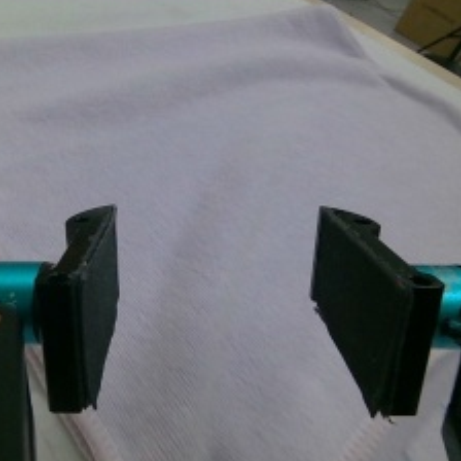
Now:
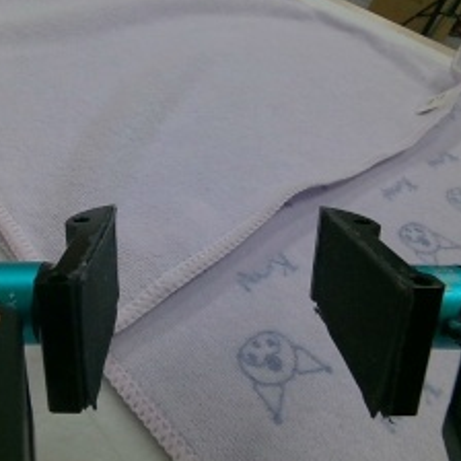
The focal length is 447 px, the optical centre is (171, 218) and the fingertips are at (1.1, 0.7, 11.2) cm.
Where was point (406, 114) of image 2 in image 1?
out of view
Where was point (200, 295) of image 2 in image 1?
out of view
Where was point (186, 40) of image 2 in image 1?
[260, 117]
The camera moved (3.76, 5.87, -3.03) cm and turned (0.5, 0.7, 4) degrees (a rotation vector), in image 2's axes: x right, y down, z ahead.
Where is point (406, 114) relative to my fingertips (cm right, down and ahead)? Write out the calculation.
Match in image 1: out of view, so can't triangulate
Estimated depth ~ 30.3 cm
Right of the camera ~ 16.1 cm
Down from the camera ~ -7.1 cm
Offset = (right, down, depth) - fingertips = (16.1, -7.1, 30.3) - (1.1, 0.7, 11.2) = (15.0, -7.8, 19.1) cm
Between the fingers? no
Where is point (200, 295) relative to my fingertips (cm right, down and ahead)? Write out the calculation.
Match in image 1: out of view, so can't triangulate
Estimated depth ~ 15.6 cm
Right of the camera = (x - centre x) * depth / focal length = (200 - 171) * 15.6 / 447 = 1.0 cm
Down from the camera = (y - centre y) * depth / focal length = (295 - 218) * 15.6 / 447 = 2.7 cm
Offset = (right, down, depth) - fingertips = (1.0, 2.7, 15.6) - (1.1, 0.7, 11.2) = (-0.1, 2.0, 4.4) cm
Between the fingers? no
